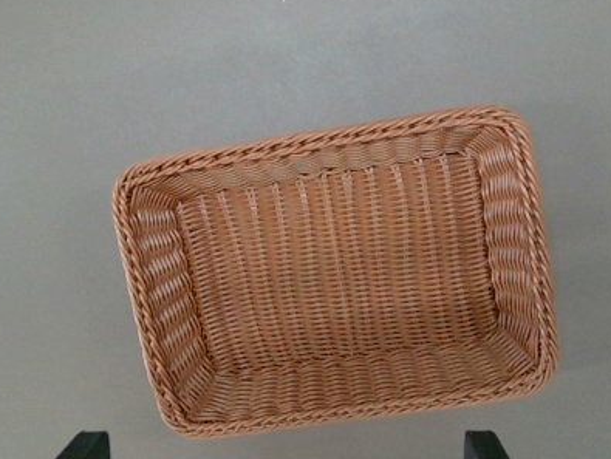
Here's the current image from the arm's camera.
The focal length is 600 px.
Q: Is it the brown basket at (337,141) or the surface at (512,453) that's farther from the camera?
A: The surface at (512,453).
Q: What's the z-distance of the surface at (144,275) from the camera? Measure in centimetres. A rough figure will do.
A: 51 cm.
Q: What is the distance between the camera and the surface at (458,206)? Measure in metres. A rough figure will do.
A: 0.53 m.
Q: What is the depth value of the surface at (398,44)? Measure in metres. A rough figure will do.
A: 0.52 m.
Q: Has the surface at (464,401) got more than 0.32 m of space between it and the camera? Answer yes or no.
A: Yes.
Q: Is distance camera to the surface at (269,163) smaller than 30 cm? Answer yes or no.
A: No.
